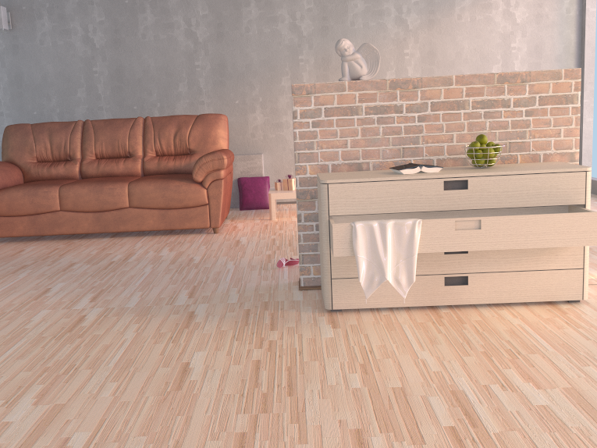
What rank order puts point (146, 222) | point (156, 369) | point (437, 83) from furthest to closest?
point (146, 222)
point (437, 83)
point (156, 369)

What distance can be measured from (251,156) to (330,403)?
16.3 ft

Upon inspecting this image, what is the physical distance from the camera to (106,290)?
3.78 m

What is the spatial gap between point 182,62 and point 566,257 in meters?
4.86

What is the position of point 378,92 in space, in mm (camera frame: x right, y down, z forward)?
(397, -652, 3474)

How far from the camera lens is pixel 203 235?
5482mm

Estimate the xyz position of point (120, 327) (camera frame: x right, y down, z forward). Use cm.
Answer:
(-80, 47, 308)

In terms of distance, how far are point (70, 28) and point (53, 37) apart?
199 millimetres

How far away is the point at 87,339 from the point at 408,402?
57.4 inches

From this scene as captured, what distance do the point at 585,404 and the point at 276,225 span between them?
389 cm

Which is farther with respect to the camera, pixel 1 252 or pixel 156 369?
pixel 1 252

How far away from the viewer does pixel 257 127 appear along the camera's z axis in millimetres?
7107

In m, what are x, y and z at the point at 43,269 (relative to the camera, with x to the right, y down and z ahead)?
(-1.66, 0.30, 4.41)

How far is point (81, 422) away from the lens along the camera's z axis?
2098 mm

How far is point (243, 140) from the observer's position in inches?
280

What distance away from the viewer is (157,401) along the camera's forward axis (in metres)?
2.24

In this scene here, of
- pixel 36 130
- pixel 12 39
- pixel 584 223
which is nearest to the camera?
pixel 584 223

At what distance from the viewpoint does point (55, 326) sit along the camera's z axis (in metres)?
3.13

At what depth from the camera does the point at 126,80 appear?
7.02 m

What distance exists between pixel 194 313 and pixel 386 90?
4.74 ft

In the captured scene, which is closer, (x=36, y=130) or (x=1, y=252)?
(x=1, y=252)

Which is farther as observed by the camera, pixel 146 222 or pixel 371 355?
pixel 146 222

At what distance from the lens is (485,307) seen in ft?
10.5
